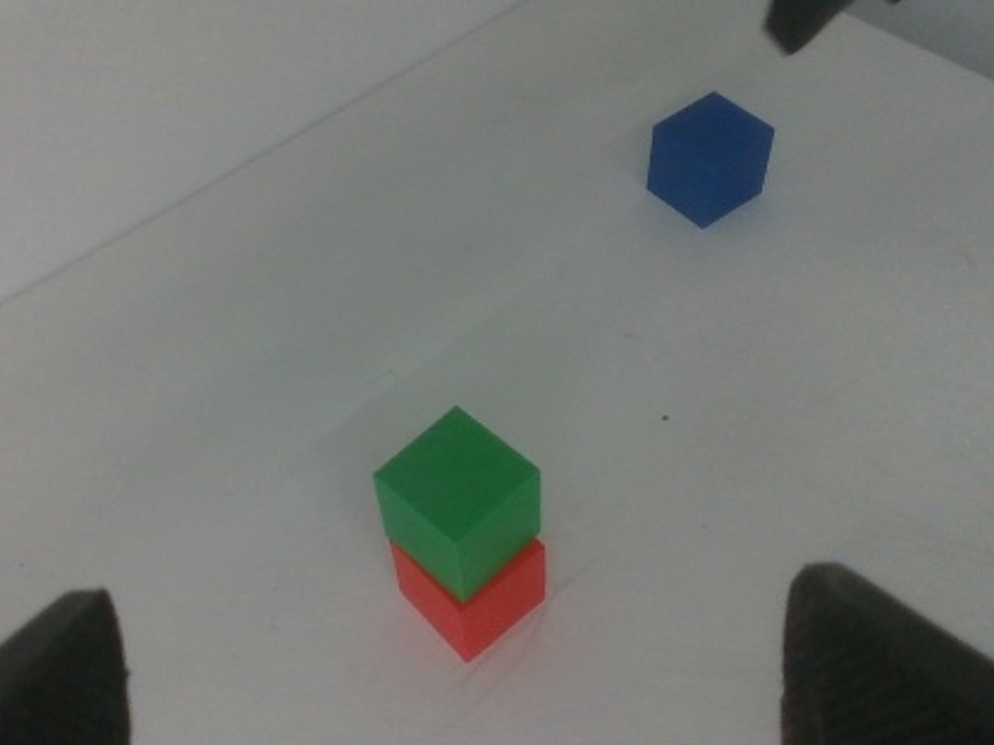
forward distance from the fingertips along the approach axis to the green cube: 30.6 centimetres
